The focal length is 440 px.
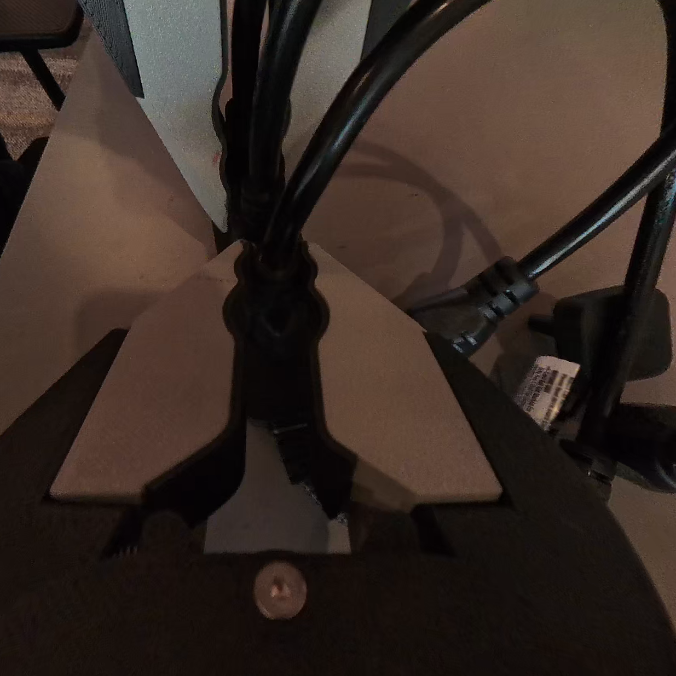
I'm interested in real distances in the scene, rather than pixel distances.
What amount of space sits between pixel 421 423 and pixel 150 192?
0.199 m

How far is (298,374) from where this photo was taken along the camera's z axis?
5.90 inches

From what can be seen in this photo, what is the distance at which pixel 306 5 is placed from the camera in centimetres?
8.3

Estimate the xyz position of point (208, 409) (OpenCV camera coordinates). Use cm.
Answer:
(-2.3, 1.2, 7.6)

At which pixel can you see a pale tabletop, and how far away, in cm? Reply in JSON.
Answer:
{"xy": [105, 217], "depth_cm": 20.9}

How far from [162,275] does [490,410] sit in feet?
0.558

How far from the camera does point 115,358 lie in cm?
8.3

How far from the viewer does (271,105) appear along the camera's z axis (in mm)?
101

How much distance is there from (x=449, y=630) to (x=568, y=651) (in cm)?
1.2

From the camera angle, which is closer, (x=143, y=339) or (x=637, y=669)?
(x=637, y=669)

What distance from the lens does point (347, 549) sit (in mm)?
181

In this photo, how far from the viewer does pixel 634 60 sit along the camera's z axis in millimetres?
266

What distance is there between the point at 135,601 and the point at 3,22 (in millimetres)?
475

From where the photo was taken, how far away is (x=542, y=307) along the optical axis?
0.711 feet

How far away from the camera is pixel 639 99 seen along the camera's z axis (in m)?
0.258

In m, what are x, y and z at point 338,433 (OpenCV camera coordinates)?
(-0.001, 0.015, 0.075)
